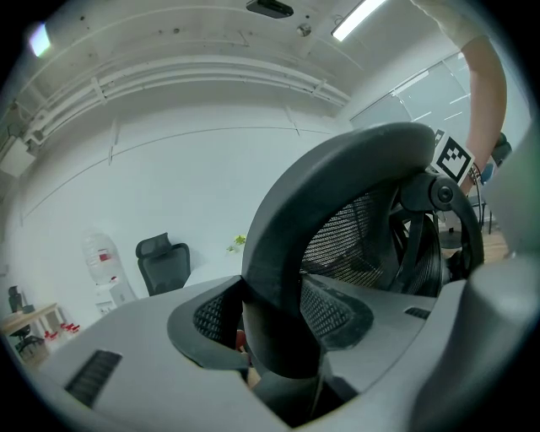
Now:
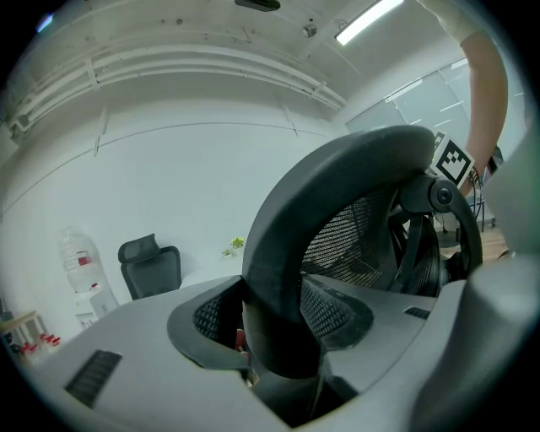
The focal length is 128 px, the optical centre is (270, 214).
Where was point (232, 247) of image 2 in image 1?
[235, 244]
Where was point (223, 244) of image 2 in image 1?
[227, 241]
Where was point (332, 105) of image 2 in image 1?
[335, 101]
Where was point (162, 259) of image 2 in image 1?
[174, 254]
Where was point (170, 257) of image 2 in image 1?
[180, 253]
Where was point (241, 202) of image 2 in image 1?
[244, 202]
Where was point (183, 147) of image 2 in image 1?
[190, 154]
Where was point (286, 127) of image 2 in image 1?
[288, 128]
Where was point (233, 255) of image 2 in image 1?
[236, 251]
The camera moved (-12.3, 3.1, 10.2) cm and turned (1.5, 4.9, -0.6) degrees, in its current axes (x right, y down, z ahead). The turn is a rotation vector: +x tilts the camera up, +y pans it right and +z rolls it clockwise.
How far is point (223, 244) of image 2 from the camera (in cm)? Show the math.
Match in image 1: (227, 241)
Lens distortion: small
Corrected for the turn = (227, 241) rotated by (-1.5, -4.9, 0.6) degrees = (214, 245)
Disparity in x = 214 - 223 = -9 px, too small to triangulate
Depth ≈ 117.4 cm
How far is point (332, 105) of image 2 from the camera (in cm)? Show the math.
Match in image 1: (335, 101)
Lens distortion: too large to triangulate
Depth ≈ 238.9 cm
